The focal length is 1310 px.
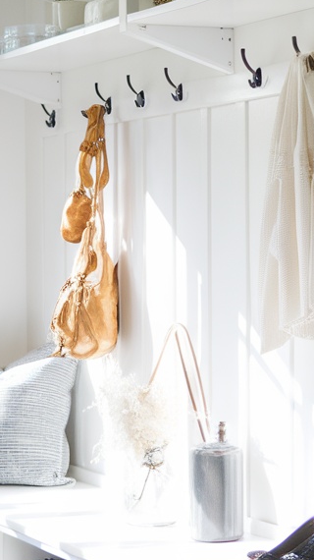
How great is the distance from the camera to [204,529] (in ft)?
11.3

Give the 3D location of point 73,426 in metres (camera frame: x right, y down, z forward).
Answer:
(-0.30, 0.52, 4.65)

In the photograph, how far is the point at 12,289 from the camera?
4917 mm

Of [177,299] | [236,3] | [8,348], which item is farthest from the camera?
[8,348]

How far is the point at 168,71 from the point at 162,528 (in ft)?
4.45

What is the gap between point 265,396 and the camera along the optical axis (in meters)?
3.50

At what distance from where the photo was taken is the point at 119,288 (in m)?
4.28

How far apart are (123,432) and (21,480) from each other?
0.79 m

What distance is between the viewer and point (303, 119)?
3.18m

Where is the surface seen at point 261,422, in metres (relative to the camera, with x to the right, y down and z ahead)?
(0.28, 0.39, 3.52)

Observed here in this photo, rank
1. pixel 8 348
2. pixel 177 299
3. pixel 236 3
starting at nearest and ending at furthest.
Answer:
pixel 236 3, pixel 177 299, pixel 8 348

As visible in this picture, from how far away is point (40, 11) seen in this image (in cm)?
482

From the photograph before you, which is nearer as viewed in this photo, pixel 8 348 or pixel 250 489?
pixel 250 489

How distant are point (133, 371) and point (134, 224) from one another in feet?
1.54

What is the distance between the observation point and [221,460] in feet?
11.3

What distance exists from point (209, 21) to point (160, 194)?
71 centimetres

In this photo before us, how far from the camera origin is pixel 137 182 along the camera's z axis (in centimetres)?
415

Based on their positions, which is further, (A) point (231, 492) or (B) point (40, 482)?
(B) point (40, 482)

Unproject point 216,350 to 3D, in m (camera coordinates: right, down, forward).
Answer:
(0.17, 0.20, 3.73)

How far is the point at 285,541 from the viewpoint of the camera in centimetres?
314

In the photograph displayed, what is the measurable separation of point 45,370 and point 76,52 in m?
1.08

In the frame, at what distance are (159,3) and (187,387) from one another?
1.11 m
